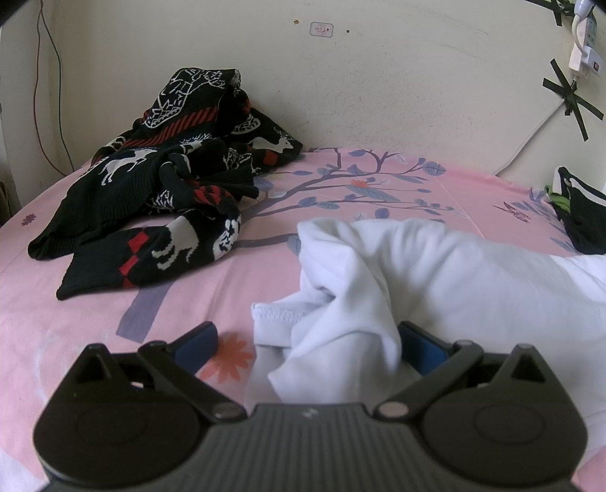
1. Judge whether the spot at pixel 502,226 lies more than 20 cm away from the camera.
Yes.
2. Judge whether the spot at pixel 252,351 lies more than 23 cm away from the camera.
No.
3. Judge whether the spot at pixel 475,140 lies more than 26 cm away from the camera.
Yes.
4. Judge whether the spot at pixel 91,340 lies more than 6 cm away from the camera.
Yes.
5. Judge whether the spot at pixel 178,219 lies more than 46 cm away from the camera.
No.
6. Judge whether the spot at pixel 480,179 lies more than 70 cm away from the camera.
No.
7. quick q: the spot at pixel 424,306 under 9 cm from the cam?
No.
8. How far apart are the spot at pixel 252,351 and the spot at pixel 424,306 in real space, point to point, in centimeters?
10.0
